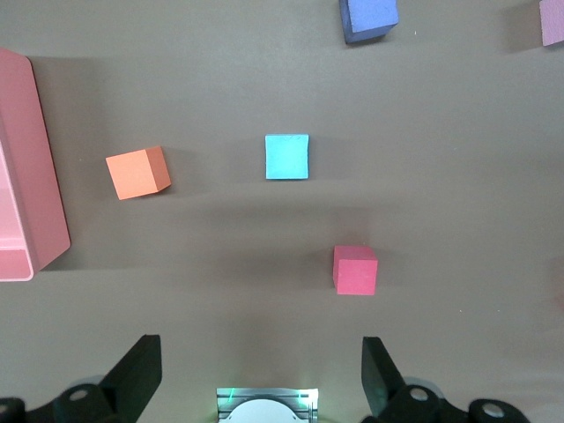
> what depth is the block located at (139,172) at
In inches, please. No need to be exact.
I'd say 19 in.
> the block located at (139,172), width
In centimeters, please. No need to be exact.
That'd be about 8 cm.
